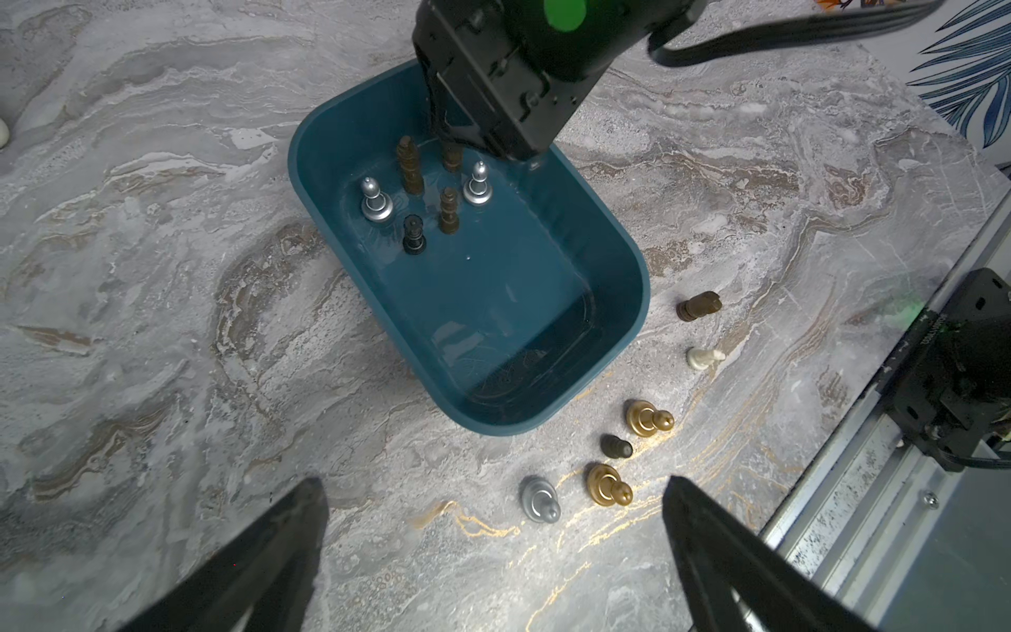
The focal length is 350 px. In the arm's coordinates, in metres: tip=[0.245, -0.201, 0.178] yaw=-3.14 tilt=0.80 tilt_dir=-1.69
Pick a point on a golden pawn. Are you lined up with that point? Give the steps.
Golden pawn: at (647, 420)
Spot straight below the gripper: (469, 453)
Offset right in the image ≈ 0.129 m
Offset up in the image ≈ 0.021 m
Image right, in the arm's axes = (cos(yaw), sin(yaw)) = (cos(-3.14), sin(-3.14)) = (-1.000, -0.002)
Image up, in the arm's axes = (-sin(yaw), cos(yaw)) = (0.002, -1.000)
Move = offset right · image right + offset up · image up = 0.129 · (-1.000, -0.002) + 0.021 · (0.002, -1.000) = (-0.129, -0.021) m
New position = tip + move = (0.245, -0.201) + (-0.129, -0.021) = (0.116, -0.222) m
Length of the move = √((-0.129)² + (-0.021)²) = 0.131 m
Lined up (within 0.02 m)? 0.131 ≥ 0.02, so no
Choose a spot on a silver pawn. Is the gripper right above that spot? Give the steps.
Silver pawn: at (377, 205)
Spot straight below the gripper: (469, 453)
Offset right in the image ≈ -0.077 m
Offset up in the image ≈ 0.170 m
Image right, in the arm's axes = (cos(yaw), sin(yaw)) = (cos(-3.14), sin(-3.14)) = (-1.000, -0.002)
Image up, in the arm's axes = (-sin(yaw), cos(yaw)) = (0.002, -1.000)
Move = offset right · image right + offset up · image up = -0.077 · (-1.000, -0.002) + 0.170 · (0.002, -1.000) = (0.077, -0.170) m
New position = tip + move = (0.245, -0.201) + (0.077, -0.170) = (0.322, -0.371) m
Length of the move = √(0.077² + (-0.170)²) = 0.187 m
Lined up (within 0.02 m)? 0.187 ≥ 0.02, so no
